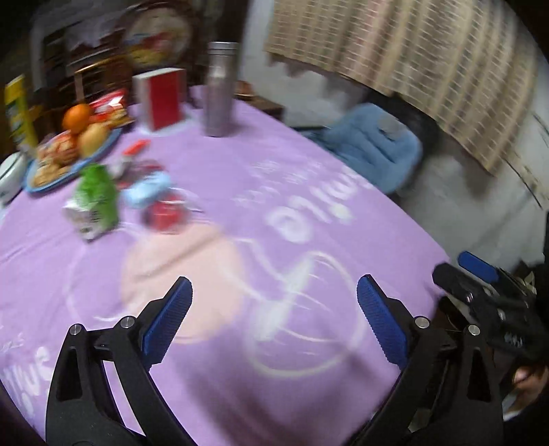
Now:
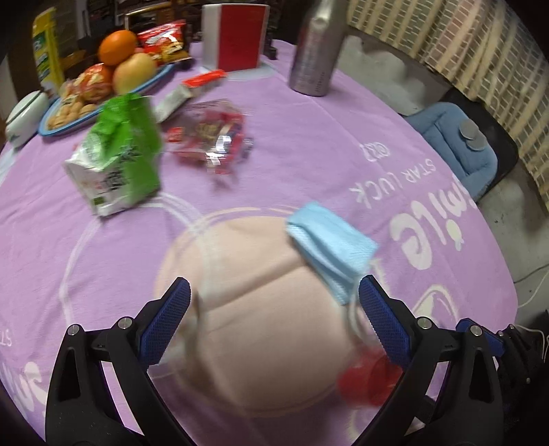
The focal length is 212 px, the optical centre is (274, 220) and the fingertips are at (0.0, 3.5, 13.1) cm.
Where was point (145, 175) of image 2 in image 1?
[112, 212]
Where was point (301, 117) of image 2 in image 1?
[208, 156]
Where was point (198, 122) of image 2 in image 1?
[139, 175]
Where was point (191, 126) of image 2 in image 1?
[135, 178]
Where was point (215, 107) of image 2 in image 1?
[147, 164]
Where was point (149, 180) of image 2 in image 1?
[114, 215]
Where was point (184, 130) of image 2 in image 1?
[132, 182]
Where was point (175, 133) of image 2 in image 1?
[127, 185]
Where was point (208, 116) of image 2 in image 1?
[144, 170]
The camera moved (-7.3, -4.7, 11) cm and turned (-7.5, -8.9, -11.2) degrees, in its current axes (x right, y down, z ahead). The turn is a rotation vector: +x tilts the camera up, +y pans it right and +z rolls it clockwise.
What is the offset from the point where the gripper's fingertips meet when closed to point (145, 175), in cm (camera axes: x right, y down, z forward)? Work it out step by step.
Match in image 1: (112, 212)
Lens distortion: too large to triangulate
Estimated depth ≈ 14.6 cm
Right of the camera ≈ -10.4 cm
Down from the camera ≈ -3.6 cm
Offset = (right, down, depth) - fingertips = (-10.4, -3.6, 14.6) - (0.0, 3.5, 13.1) = (-10.4, -7.1, 1.5) cm
Would closing now pinch that exact spot? no
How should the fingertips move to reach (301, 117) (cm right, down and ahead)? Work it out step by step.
Match in image 1: (208, 156)
Lens distortion: too large to triangulate
Estimated depth ≈ 25.9 cm
Right of the camera ≈ 3.6 cm
Down from the camera ≈ -13.8 cm
Offset = (right, down, depth) - fingertips = (3.6, -13.8, 25.9) - (0.0, 3.5, 13.1) = (3.6, -17.3, 12.8) cm
Would closing now pinch that exact spot? no
